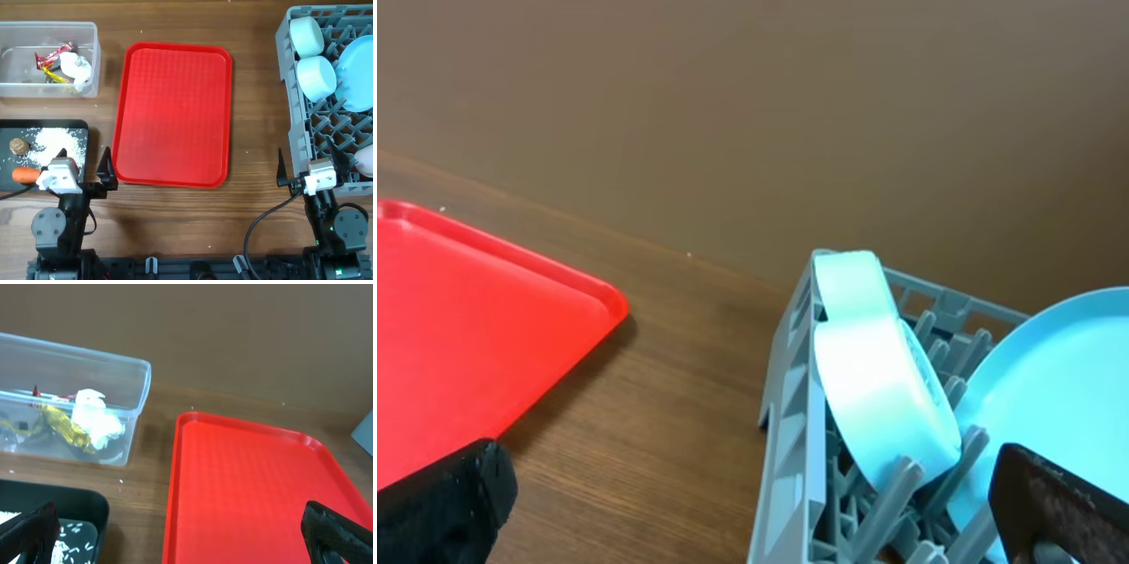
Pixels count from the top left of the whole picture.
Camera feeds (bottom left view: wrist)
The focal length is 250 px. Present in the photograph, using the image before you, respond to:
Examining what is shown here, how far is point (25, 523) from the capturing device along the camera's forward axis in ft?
0.24

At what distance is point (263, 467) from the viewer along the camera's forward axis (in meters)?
0.42

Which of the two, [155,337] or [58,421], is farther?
[155,337]

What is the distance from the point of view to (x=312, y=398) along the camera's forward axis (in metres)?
0.68

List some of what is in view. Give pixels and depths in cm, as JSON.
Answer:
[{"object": "plain brown wall", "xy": [244, 330], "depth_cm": 56.6}]

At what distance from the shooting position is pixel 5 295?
1.624 feet

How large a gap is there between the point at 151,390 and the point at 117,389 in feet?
0.43

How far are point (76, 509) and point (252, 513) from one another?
0.717 feet

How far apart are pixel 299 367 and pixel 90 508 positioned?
1.875 feet

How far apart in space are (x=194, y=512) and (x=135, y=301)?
0.43m

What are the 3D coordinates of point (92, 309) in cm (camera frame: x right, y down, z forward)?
(-19.6, -23.8, 52.1)

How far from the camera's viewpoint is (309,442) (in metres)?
0.51

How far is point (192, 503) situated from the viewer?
32.9cm

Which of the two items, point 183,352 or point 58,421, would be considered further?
point 183,352

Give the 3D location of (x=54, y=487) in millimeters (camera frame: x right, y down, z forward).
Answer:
(-135, 65, 254)

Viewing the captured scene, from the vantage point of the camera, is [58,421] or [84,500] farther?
[58,421]

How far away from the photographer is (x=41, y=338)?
1.789ft

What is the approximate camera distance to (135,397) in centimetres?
45.9
